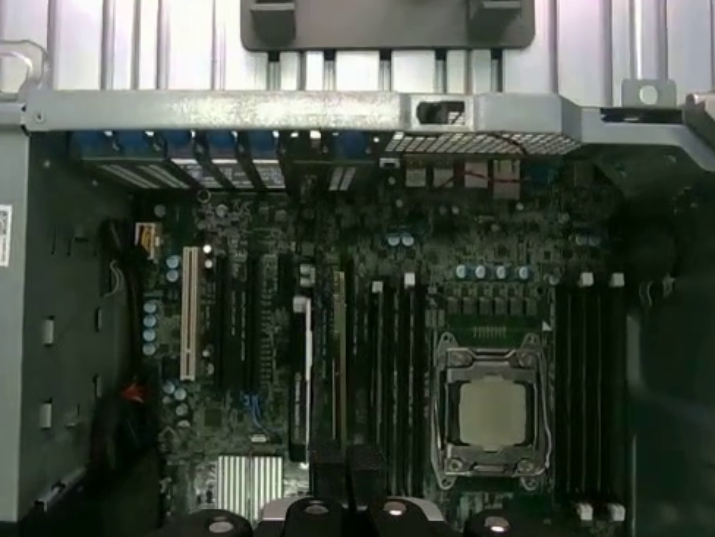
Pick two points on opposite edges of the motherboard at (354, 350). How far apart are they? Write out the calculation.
True span ~ 31.2 cm
Edge pixels: (144, 350), (617, 350)
Apparent span = 617 - 144 = 473 px
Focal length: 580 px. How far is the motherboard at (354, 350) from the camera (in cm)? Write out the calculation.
Depth = focal length * true span / apparent span = 580 * 31.2 / 473 = 38.3 cm
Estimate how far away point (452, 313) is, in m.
0.383
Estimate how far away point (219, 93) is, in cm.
23.9
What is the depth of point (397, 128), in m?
0.239
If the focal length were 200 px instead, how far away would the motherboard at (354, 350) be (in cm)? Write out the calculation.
Depth = focal length * true span / apparent span = 200 * 31.2 / 473 = 13.2 cm
